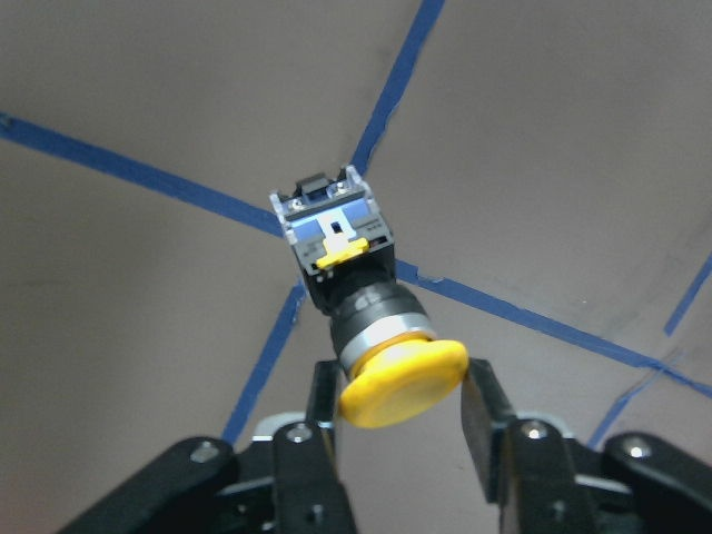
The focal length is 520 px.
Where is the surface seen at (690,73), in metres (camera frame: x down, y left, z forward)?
(-0.102, -0.173, 0.275)

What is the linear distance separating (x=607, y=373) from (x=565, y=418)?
0.133ft

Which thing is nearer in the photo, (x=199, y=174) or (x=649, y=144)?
(x=199, y=174)

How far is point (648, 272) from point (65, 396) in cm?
32.7

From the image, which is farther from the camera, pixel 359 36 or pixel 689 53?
pixel 689 53

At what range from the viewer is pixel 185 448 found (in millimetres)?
105

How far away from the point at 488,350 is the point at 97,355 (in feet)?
0.679

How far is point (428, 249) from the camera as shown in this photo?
270 mm

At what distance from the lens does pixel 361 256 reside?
0.517 ft

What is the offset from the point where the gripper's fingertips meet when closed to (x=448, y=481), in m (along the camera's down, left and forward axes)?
(0.100, -0.042, 0.175)

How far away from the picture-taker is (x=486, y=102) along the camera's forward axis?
0.251 metres

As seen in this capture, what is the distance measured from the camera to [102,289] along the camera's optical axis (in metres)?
0.233

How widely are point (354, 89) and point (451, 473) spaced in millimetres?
241

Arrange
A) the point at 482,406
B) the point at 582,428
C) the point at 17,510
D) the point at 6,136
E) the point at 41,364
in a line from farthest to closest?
the point at 582,428
the point at 17,510
the point at 41,364
the point at 6,136
the point at 482,406

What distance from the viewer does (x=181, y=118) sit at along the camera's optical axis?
21.7 centimetres

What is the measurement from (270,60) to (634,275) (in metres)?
0.242

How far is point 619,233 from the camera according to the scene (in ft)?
0.982

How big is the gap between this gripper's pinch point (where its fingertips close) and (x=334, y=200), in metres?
0.064

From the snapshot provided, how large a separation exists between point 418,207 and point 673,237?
6.57 inches

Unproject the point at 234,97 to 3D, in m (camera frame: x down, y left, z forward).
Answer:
(-0.071, 0.055, 0.219)

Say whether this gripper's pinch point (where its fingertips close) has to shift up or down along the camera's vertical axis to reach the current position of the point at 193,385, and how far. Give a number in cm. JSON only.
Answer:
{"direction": "down", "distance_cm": 2.2}

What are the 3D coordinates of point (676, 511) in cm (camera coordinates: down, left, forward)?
(4.2, -5.4, 8.9)

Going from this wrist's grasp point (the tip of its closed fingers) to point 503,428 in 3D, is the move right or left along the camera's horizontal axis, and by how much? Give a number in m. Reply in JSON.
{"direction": "right", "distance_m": 0.020}

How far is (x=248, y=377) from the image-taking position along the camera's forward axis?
0.878ft

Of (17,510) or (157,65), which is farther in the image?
(17,510)

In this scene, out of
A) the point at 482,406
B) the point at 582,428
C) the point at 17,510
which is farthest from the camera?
the point at 582,428

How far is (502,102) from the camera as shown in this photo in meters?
0.252
